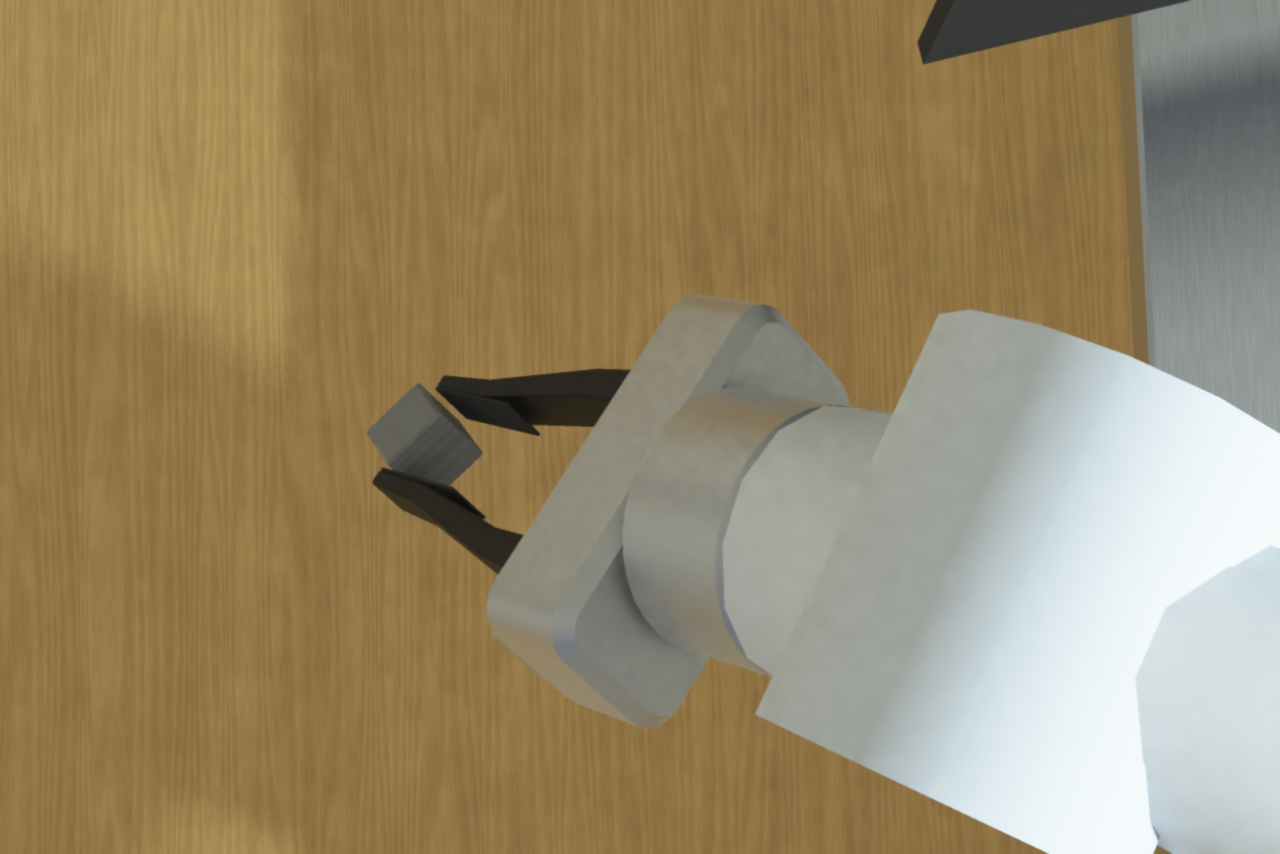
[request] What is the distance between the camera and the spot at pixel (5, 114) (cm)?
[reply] 154
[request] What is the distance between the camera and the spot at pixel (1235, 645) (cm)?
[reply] 49
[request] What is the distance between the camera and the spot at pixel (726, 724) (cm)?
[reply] 150
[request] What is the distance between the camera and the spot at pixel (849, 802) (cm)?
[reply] 149
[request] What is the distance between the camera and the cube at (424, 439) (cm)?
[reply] 71
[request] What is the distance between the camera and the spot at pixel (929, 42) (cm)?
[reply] 74
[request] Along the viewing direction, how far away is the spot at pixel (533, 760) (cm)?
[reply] 150
